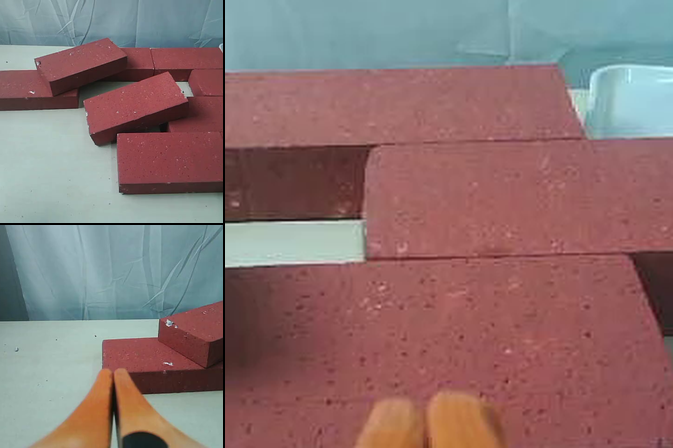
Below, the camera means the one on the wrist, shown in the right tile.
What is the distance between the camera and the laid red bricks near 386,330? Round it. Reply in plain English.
Measured from the camera, the laid red bricks near 386,330 is 36 cm away.

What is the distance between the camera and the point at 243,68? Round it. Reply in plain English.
Measured from the camera, the point at 243,68 is 74 cm away.

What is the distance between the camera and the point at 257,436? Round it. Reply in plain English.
Measured from the camera, the point at 257,436 is 31 cm away.

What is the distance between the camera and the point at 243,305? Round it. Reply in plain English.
Measured from the camera, the point at 243,305 is 37 cm away.

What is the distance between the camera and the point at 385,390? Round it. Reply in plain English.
Measured from the camera, the point at 385,390 is 33 cm away.

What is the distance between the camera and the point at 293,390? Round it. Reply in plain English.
Measured from the camera, the point at 293,390 is 33 cm away.

